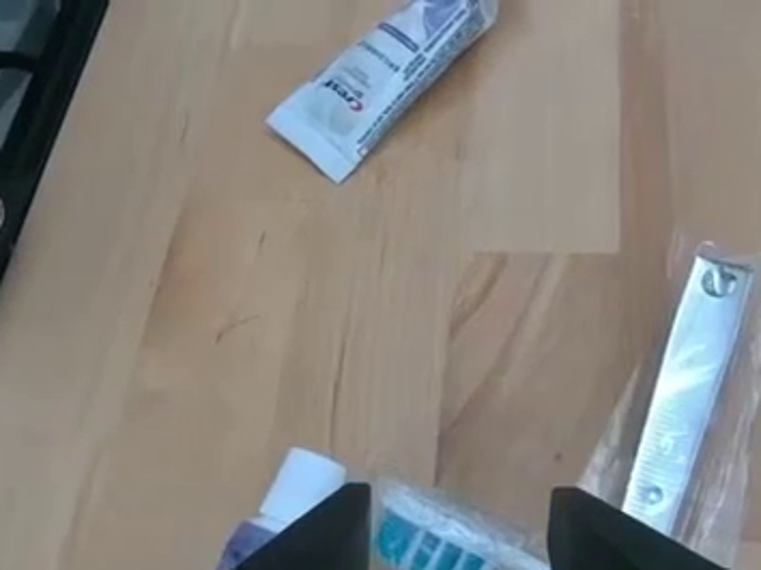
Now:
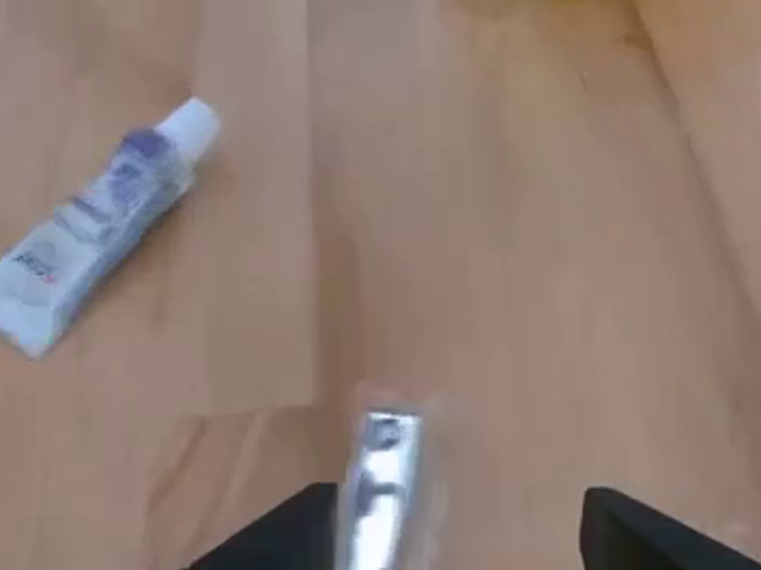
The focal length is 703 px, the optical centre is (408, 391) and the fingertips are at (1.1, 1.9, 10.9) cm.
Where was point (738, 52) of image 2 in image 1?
out of view
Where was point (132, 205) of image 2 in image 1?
[441, 34]
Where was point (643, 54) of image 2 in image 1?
out of view
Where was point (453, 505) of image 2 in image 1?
out of view
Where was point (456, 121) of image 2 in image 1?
out of view
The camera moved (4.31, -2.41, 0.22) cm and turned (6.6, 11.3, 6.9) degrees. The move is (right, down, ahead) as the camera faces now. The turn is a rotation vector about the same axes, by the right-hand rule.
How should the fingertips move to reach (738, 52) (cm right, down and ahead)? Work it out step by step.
In image 1: out of view, so can't triangulate
Depth by eye ≈ 27.3 cm
Right of the camera ≈ 13.0 cm
Down from the camera ≈ -13.3 cm
Offset = (right, down, depth) − fingertips = (13.0, -13.3, 27.3) − (1.1, 1.9, 10.9) = (11.9, -15.2, 16.4) cm
Between the fingers? no
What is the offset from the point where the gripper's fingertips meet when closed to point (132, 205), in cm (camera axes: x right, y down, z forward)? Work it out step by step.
In image 1: (441, 34)
Lens distortion: small
With the camera's turn undone = (441, 34) rotated by (-6.6, -11.3, -6.9) degrees = (266, 133)
Disparity in x = 266 − 132 = 134 px
Pixels from centre = 266 − 408 = -142 px
Depth = (focal length × move right − pixels from centre × move ahead) ÷ disparity = (703 × 4.31 − (-142) × 0.22) ÷ 134 = (3029.93 − (-31.24)) ÷ 134 = 3061.17 ÷ 134 = 22.8 cm
Right of the camera = (x − centre x) × depth ÷ focal length = (132 − 408) × 22.8 ÷ 703 = -9.0 cm
Down from the camera = (y − centre y) × depth ÷ focal length = (205 − 391) × 22.8 ÷ 703 = -6.0 cm
Offset = (right, down, depth) − fingertips = (-9.0, -6.0, 22.8) − (1.1, 1.9, 10.9) = (-10.1, -7.9, 11.9) cm
Between the fingers? no
